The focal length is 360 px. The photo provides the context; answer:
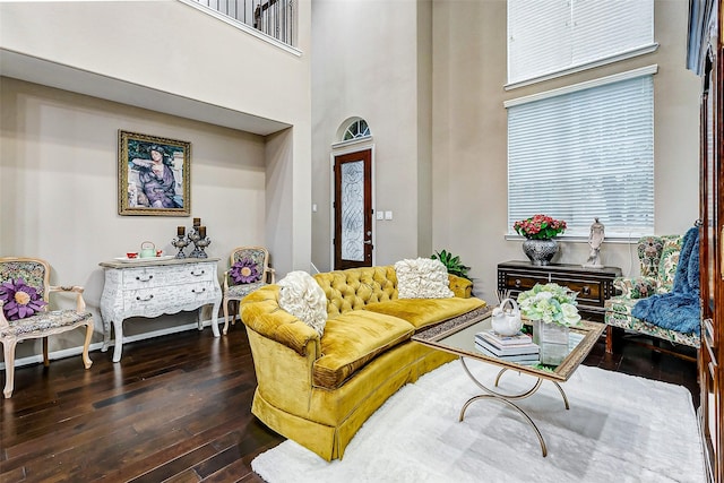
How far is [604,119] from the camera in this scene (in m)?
4.01

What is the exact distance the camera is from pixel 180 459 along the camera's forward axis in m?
1.87

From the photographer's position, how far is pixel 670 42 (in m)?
3.62

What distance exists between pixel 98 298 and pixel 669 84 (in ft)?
20.3

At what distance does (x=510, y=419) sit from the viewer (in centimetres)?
219

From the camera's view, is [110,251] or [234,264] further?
[234,264]

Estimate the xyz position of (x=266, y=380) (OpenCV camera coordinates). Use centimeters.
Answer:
(-57, 83, 212)

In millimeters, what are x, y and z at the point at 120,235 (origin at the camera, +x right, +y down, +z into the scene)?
(-2533, -59, 3742)

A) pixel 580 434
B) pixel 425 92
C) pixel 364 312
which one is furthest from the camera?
pixel 425 92

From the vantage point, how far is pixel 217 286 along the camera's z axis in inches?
157

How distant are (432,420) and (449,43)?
5.13 meters

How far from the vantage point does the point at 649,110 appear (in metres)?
3.73

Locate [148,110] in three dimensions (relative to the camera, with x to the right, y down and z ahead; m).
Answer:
(-2.33, -1.43, 3.90)

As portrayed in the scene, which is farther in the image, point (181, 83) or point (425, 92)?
point (425, 92)

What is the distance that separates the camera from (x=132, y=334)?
3.82m

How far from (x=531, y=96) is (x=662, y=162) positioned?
161cm

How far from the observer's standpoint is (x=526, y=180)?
4.60 meters

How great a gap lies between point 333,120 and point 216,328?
13.5ft

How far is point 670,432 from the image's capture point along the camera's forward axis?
2064 millimetres

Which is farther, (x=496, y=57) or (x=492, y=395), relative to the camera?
(x=496, y=57)

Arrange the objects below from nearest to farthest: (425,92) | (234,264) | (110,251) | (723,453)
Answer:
(723,453), (110,251), (234,264), (425,92)

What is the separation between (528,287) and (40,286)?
16.0ft

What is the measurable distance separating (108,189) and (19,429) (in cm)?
230
